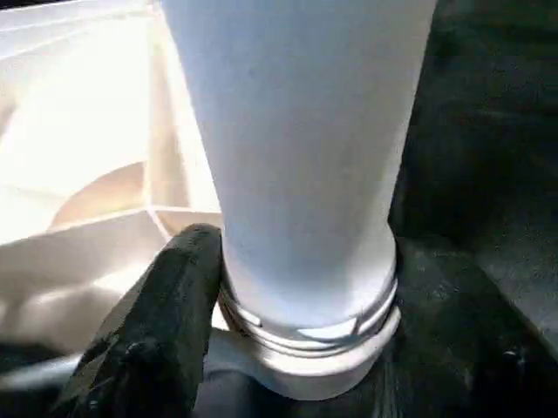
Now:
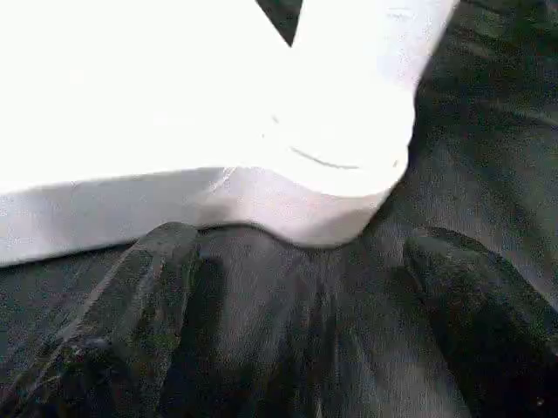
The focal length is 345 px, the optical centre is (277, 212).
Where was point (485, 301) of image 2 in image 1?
on the gripper
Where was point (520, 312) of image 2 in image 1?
on the gripper
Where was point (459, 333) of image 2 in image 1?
on the gripper
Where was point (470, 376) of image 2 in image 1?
on the gripper
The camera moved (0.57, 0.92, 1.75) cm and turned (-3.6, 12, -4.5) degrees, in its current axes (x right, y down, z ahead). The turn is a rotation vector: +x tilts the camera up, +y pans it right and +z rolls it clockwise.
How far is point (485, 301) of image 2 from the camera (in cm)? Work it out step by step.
In image 1: it moves with the camera, so can't triangulate
Depth by eye ≈ 6.8 cm
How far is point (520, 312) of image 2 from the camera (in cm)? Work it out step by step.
In image 1: it moves with the camera, so can't triangulate
Depth by eye ≈ 6.3 cm
